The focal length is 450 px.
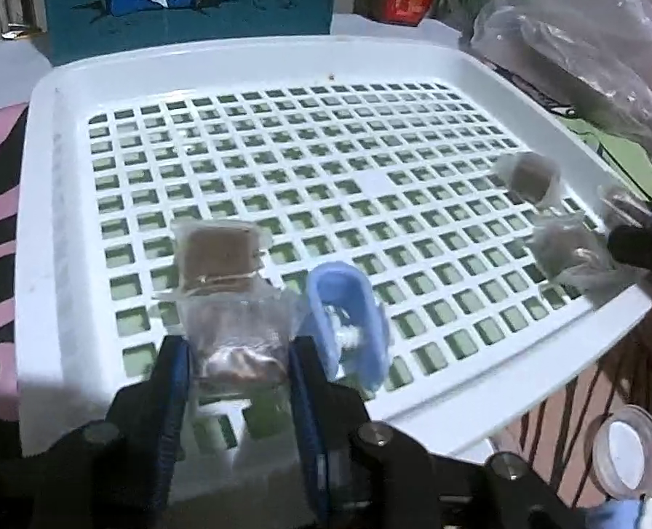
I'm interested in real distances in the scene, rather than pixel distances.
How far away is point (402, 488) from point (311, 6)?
0.407 metres

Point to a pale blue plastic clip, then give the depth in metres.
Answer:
(350, 324), 0.142 metres

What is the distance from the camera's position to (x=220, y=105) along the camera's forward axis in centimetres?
24.6

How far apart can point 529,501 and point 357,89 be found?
278 mm

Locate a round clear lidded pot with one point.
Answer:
[626, 451]

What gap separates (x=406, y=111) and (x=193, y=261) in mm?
197

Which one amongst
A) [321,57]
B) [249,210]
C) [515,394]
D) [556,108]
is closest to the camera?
[515,394]

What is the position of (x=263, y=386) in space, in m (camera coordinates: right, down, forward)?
(-0.016, 0.033, 0.118)

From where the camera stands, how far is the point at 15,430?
4.56 inches

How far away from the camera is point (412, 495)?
6.7 cm

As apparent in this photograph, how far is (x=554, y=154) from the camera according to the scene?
0.273 meters

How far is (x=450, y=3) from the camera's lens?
0.513 metres

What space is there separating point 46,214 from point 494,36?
43.6cm

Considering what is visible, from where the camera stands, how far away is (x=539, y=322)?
180mm

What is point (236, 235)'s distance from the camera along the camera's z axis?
0.156m

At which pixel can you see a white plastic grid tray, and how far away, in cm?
[48,179], 14.8 cm

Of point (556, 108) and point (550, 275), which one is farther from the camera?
point (556, 108)

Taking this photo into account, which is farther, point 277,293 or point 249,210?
point 249,210

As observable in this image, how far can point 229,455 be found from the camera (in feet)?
0.401

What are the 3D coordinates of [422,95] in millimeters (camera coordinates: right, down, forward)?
(74, -121, 306)
